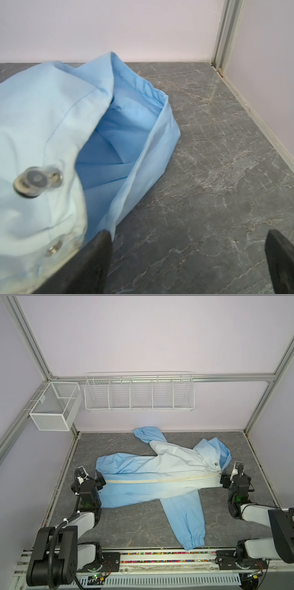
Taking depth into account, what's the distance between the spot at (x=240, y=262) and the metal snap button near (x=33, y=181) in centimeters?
Approximately 17.6 centimeters
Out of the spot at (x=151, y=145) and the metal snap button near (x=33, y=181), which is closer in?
The metal snap button near (x=33, y=181)
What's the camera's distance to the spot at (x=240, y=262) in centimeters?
Approximately 16.2 centimeters
